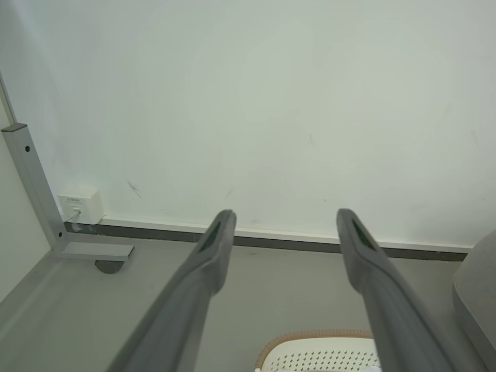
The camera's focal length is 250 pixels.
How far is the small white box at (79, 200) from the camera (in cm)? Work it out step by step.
Physical size ~ 10.6 cm
Endpoints: (77, 186), (84, 223)
Size in the image = sqrt((84 - 77)**2 + (223 - 186)**2) = 38 px
Distance = focal length * physical size / size in the image = 250 * 10.6 / 38 = 69.7 cm
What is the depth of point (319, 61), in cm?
55.4
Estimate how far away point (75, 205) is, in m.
0.673
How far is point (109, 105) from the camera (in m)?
0.589
